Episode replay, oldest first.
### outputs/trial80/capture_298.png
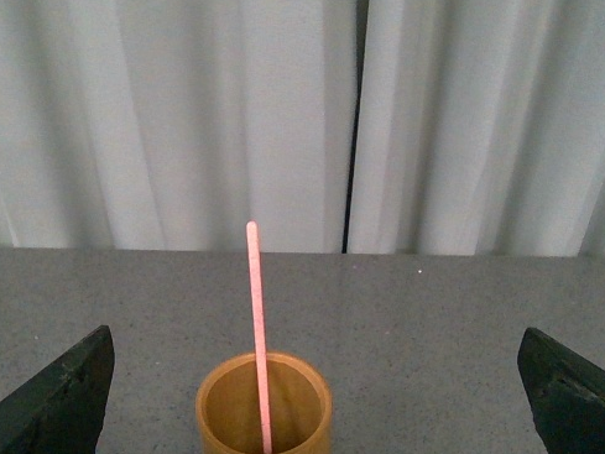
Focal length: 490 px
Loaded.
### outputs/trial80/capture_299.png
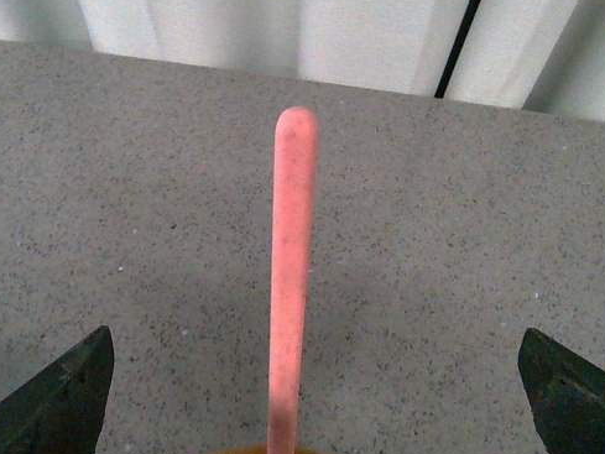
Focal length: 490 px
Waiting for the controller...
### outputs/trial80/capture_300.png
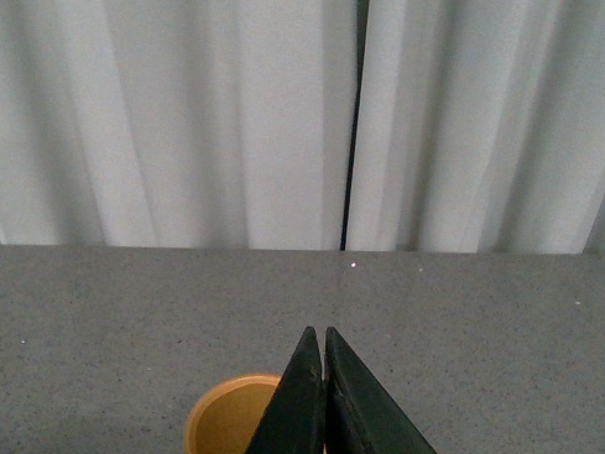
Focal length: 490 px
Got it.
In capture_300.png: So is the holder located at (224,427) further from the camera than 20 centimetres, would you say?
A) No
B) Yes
B)
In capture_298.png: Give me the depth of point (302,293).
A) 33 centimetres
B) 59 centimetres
B)
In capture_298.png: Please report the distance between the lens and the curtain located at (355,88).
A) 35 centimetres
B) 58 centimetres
B)
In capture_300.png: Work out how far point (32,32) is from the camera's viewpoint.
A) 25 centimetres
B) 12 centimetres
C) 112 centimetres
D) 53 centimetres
D)
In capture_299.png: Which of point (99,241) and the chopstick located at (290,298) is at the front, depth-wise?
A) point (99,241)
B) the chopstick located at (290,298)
B)
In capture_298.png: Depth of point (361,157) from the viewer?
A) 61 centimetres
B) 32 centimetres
A)
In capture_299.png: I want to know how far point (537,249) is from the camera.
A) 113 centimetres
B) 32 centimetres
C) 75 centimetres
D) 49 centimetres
B)
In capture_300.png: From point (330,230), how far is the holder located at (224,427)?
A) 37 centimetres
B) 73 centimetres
A)
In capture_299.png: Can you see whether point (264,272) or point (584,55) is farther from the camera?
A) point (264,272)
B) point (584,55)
B)
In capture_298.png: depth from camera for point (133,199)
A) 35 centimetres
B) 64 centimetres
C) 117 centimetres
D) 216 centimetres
B)
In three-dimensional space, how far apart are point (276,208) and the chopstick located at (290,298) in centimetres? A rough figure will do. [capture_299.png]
2 centimetres
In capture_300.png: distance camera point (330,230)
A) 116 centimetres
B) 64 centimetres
B)
